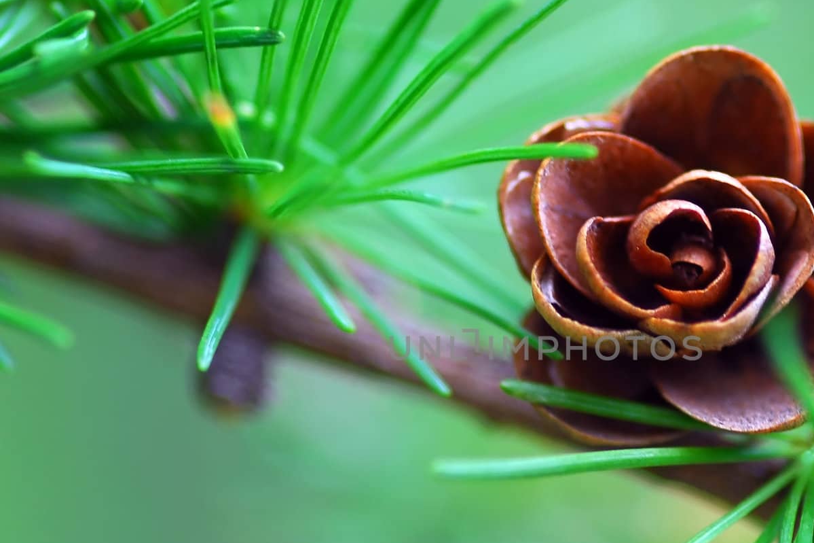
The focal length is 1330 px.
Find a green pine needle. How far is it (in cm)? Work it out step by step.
Position in the image: (597, 460)
Edge pixels: (434, 469), (779, 450)
Apparent size = √((779 − 434)² + (469 − 450)²) = 346 px
Actual size ≈ 1.7 cm
Depth = focal length × actual size ÷ apparent size = 1330 × 1.7 ÷ 346 = 6.5 cm
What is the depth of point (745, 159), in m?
0.07
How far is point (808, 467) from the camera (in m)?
0.07
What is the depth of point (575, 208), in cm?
7.2
